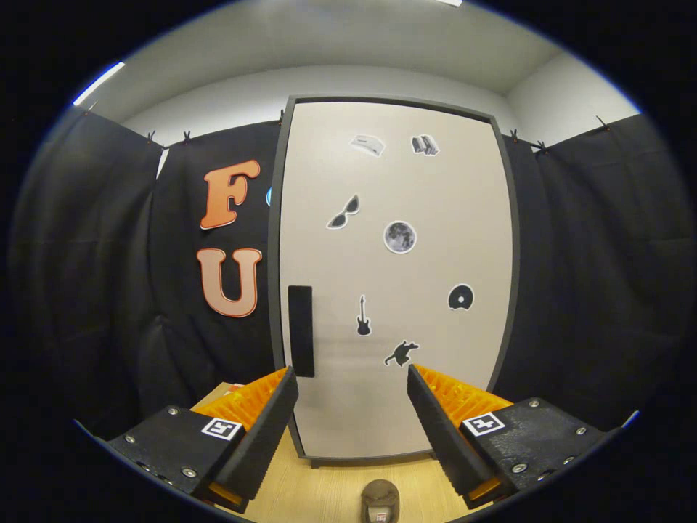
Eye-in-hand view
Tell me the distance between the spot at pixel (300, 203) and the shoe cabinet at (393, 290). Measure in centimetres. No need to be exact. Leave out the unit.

17

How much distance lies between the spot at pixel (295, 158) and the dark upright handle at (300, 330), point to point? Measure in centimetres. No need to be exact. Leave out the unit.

26

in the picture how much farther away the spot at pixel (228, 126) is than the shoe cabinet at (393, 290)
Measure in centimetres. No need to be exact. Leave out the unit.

57

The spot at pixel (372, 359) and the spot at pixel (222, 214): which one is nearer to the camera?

spot at pixel (372, 359)

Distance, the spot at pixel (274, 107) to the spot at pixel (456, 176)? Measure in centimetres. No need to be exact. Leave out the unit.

104

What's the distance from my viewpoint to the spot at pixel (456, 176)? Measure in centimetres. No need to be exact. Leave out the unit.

29

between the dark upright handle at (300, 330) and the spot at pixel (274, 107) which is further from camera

spot at pixel (274, 107)

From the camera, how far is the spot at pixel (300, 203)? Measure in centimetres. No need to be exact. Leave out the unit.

29

